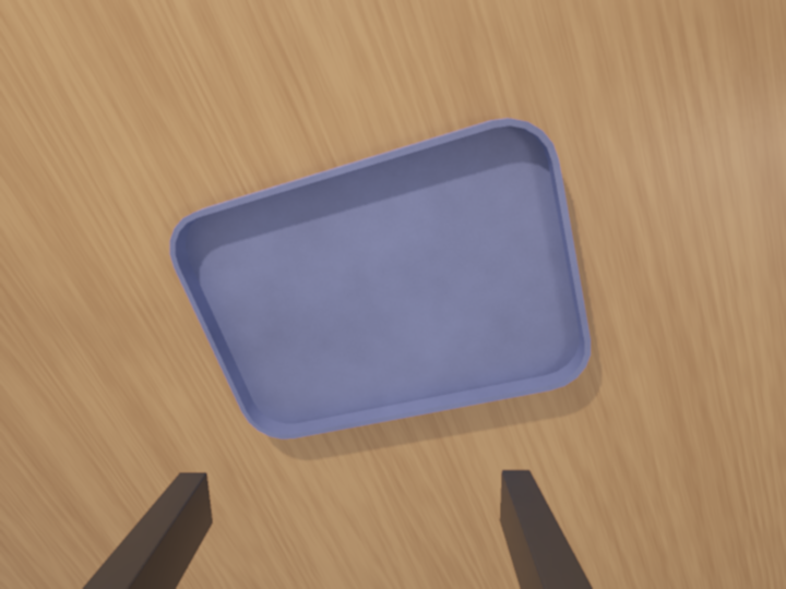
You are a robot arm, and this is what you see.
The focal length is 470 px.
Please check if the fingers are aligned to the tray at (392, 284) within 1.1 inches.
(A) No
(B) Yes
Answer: A
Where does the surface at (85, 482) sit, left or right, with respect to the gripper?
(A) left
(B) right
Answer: A
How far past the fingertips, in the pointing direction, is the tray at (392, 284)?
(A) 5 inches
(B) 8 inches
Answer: A
